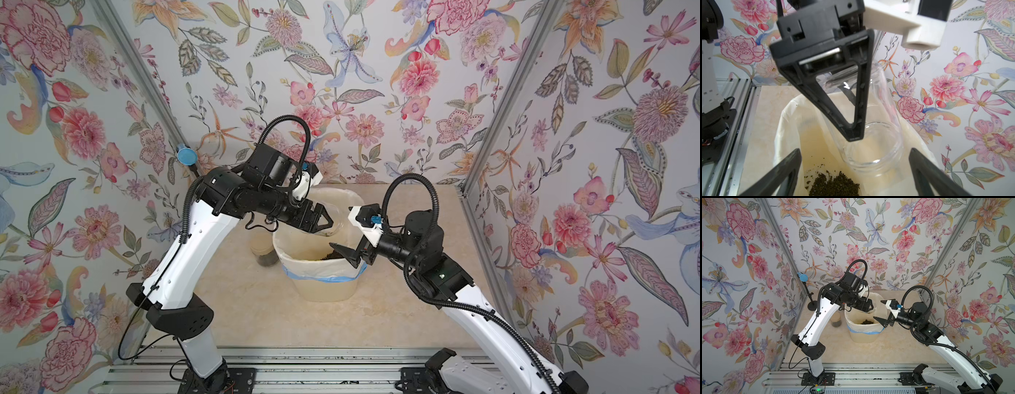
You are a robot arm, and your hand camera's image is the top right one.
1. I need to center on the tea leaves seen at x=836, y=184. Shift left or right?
Left
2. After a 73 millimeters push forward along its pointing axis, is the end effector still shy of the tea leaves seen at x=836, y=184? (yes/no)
Yes
